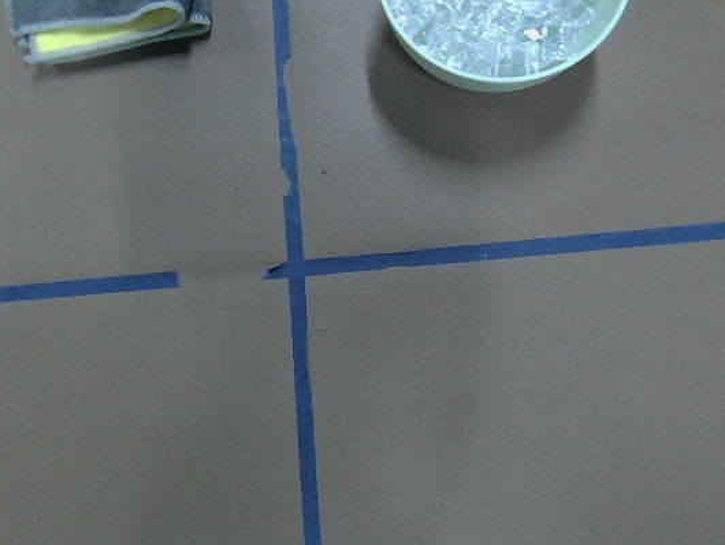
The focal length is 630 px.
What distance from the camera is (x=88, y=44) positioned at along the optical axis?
0.39 metres

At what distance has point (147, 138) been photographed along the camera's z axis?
390 mm

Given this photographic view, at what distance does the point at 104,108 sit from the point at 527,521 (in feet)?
1.16

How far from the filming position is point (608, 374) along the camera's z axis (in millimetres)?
365

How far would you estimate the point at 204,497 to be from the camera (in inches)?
14.28

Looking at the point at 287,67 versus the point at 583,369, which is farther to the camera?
the point at 287,67

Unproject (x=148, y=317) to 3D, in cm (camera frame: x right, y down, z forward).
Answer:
(-12.9, 2.7, 37.6)

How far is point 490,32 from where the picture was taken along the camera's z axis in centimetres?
35.5

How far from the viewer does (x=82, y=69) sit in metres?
0.40

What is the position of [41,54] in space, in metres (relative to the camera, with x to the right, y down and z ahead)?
(-0.199, -0.136, 0.387)

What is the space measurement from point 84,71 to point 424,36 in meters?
0.21

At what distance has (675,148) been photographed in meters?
0.38

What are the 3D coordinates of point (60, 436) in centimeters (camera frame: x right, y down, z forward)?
(-18.0, 9.8, 36.9)

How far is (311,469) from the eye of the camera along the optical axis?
0.36m

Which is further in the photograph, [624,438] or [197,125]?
[197,125]

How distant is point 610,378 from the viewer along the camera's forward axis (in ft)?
1.20

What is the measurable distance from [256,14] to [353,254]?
0.16m

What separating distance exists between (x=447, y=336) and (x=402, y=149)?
115mm

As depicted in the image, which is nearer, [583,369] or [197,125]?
[583,369]

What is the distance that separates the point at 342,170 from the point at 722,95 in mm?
229

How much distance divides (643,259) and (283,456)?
0.779 ft
